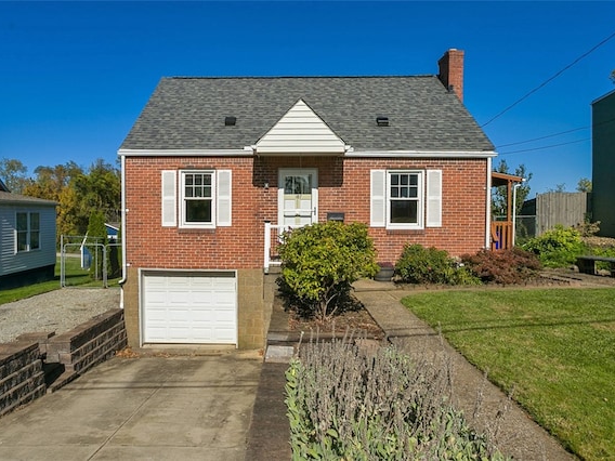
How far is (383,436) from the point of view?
2.75 m

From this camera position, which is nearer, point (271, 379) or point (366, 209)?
point (271, 379)

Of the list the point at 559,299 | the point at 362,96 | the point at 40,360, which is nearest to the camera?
the point at 40,360

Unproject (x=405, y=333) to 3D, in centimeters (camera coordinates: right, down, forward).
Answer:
(151, 159, 697)

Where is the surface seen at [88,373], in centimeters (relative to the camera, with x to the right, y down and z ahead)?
(-429, 281, 911)

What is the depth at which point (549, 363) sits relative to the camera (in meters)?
5.53

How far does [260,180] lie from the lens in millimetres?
13013

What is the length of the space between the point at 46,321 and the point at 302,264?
8989 mm

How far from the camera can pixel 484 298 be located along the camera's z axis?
9.47 m

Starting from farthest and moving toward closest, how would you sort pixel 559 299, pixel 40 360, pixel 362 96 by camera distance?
pixel 362 96
pixel 559 299
pixel 40 360

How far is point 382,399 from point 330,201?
32.9ft

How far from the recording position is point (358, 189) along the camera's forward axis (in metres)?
12.9

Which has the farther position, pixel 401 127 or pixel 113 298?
pixel 113 298

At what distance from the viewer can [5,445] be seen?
5.28 meters

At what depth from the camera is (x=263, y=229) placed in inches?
477

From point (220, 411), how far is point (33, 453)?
236 cm

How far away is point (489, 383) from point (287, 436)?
2.65 meters

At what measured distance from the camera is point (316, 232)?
26.1 feet

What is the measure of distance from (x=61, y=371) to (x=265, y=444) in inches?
253

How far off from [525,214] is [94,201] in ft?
100

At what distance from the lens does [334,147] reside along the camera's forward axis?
12.0 m

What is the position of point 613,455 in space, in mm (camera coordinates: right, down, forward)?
(2393, 1757, 3496)

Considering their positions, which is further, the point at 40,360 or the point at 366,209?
the point at 366,209
